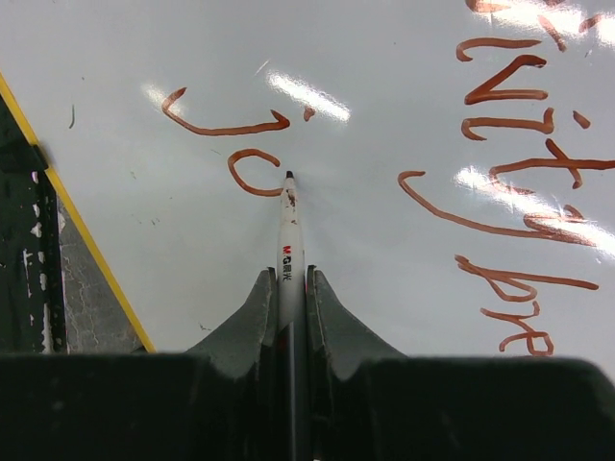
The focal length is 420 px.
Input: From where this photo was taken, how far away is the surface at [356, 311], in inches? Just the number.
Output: 8.3
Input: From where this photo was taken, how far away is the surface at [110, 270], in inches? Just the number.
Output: 9.4
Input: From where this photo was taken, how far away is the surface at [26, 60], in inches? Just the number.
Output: 7.3
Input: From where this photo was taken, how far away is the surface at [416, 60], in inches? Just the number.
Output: 5.8
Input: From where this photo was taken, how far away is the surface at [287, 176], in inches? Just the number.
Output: 7.2
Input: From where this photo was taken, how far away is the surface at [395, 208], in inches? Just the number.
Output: 7.0
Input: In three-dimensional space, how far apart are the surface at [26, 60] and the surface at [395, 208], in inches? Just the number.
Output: 7.1
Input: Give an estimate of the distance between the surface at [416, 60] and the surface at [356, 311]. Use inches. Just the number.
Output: 4.7
